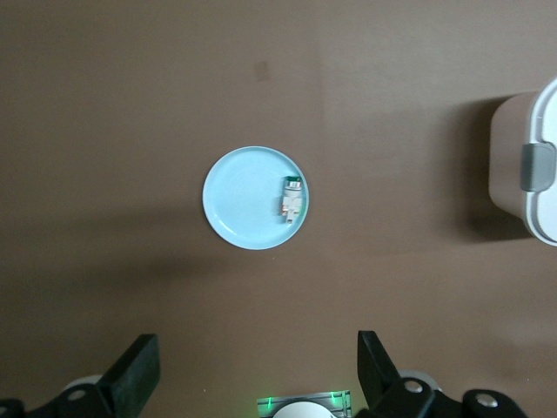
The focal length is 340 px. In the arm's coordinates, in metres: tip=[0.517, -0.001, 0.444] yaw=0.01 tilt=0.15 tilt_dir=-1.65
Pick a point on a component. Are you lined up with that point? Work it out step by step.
Component: at (291, 198)
Going straight down, the gripper lands at: (278, 186)
Offset right in the image ≈ 0.023 m
Offset up in the image ≈ -0.017 m
Image right, in the arm's axes = (cos(yaw), sin(yaw)) = (cos(0.01), sin(0.01)) = (1.000, 0.010)
Image up, in the arm's axes = (-sin(yaw), cos(yaw)) = (-0.010, 1.000)
Move = offset right × image right + offset up × image up = 0.023 × (1.000, 0.010) + (-0.017) × (-0.010, 1.000) = (0.023, -0.017) m
New position = tip + move = (0.517, -0.001) + (0.023, -0.017) = (0.540, -0.018) m
Length of the move = √(0.023² + (-0.017)²) = 0.029 m
Lined up (within 0.02 m)? 0.029 ≥ 0.02, so no
